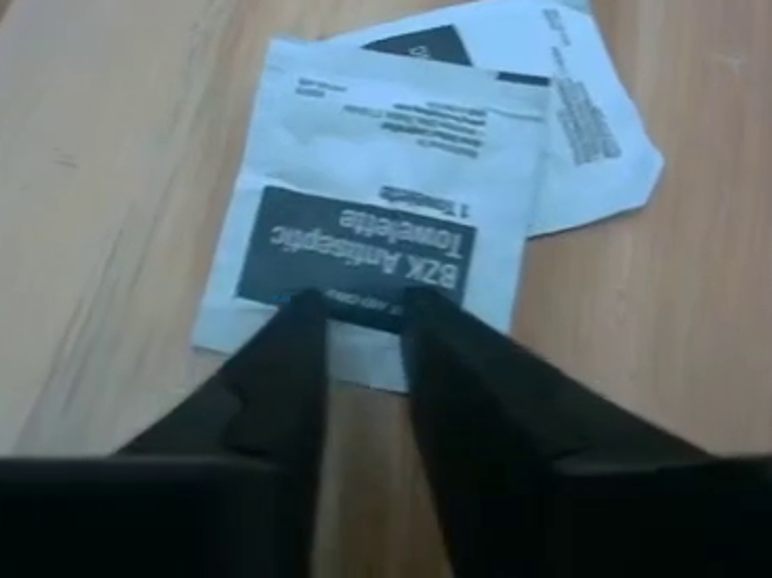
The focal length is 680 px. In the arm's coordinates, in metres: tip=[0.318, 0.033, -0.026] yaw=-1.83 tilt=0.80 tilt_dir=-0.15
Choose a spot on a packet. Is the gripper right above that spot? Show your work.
Packet: pixel (369, 204)
Spot straight below the gripper: (370, 324)
Error right in the picture ≈ 0.001 m
Error up in the picture ≈ 0.012 m
Picture right, in the arm's axes = (cos(yaw), sin(yaw)) = (cos(-1.83), sin(-1.83)) = (-0.256, -0.967)
Picture up, in the arm's axes = (-sin(yaw), cos(yaw)) = (0.967, -0.256)
Move = error right · picture right + error up · picture up = 0.001 · (-0.256, -0.967) + 0.012 · (0.967, -0.256) = (0.011, -0.004) m
Goal = tip + move = (0.318, 0.033) + (0.011, -0.004) = (0.329, 0.029) m
Distance to move = √(0.011² + (-0.004)²) = 0.012 m
Lined up (within 0.02 m)? 0.012 < 0.02, so yes
